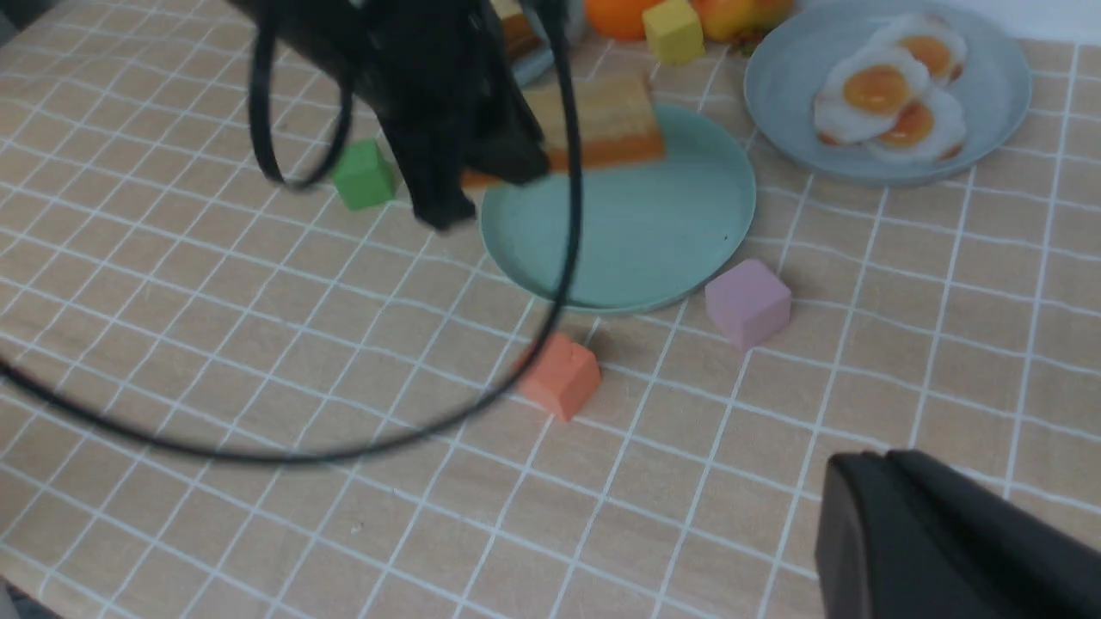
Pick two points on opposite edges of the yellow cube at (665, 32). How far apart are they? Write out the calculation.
Actual size ≈ 4.1 cm
Edge pixels: (646, 37), (700, 26)
Apparent size = sqrt((700 - 646)^2 + (37 - 26)^2) = 55 px
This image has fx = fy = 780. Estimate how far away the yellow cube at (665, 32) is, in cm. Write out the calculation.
Distance = focal length * actual size / apparent size = 780 * 4.1 / 55 = 58.1 cm
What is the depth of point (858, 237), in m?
0.497
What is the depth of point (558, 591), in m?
0.410
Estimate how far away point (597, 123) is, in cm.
43.6
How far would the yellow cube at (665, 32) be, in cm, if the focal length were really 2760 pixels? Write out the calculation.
Distance = focal length * actual size / apparent size = 2760 * 4.1 / 55 = 205.7 cm
